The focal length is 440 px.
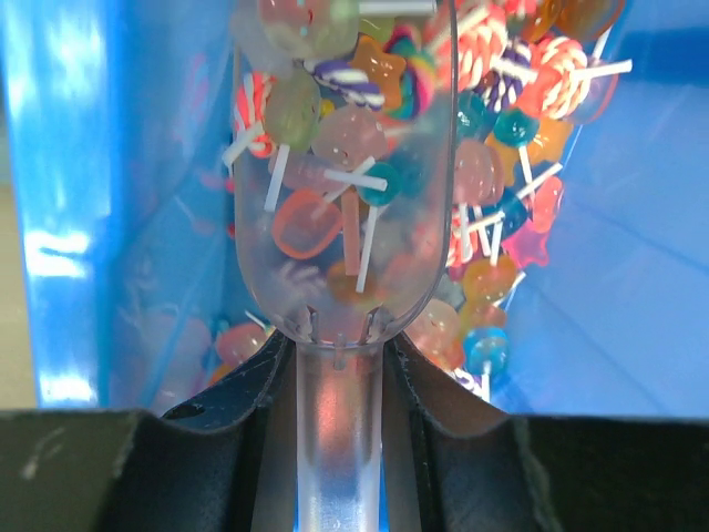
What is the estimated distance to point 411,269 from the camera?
0.124 metres

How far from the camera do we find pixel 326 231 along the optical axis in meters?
0.118

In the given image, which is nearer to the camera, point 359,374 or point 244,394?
point 244,394

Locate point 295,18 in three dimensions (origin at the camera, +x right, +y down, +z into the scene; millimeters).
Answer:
(-15, -63, 108)

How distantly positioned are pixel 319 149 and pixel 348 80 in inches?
0.76

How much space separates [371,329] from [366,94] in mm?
63

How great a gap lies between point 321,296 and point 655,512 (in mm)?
95

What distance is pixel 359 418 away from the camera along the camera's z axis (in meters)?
0.123

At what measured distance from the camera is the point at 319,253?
0.119 m

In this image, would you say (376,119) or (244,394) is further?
(376,119)

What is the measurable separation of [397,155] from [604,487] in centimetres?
9.7

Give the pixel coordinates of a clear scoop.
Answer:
[338, 222]

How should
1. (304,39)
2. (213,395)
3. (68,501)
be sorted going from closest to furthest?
(68,501) < (213,395) < (304,39)

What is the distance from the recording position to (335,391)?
0.395 feet

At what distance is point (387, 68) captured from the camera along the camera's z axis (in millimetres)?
114

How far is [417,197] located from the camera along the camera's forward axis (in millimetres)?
121

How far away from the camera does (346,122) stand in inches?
4.48

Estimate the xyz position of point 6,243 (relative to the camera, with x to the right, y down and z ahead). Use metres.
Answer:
(-0.128, -0.010, 0.157)
